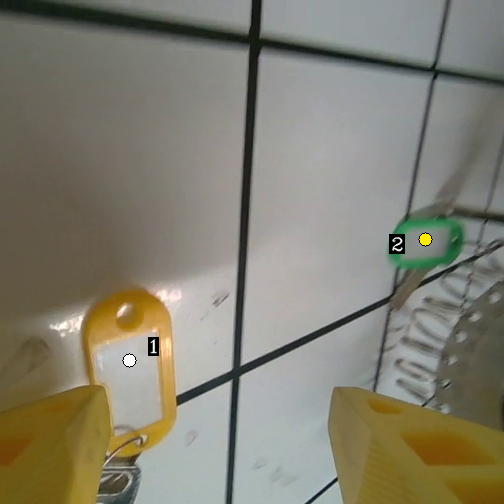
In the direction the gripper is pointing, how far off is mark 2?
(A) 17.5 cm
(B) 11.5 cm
(B) 11.5 cm
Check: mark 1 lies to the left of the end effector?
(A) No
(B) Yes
(B) Yes
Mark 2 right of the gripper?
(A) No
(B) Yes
(B) Yes
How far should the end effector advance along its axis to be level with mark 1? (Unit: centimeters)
1.6 cm
